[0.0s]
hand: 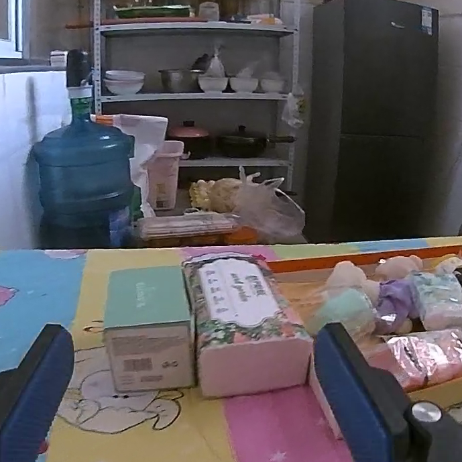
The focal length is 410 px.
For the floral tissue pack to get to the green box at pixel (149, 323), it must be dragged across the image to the left.
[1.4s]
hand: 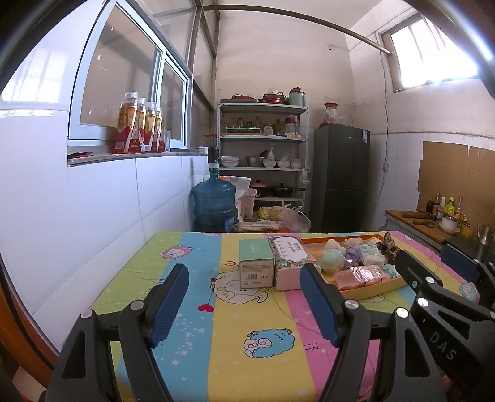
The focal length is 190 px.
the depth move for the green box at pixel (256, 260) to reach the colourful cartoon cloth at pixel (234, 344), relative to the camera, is closer
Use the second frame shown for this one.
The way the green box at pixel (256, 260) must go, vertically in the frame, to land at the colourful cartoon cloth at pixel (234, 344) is down.
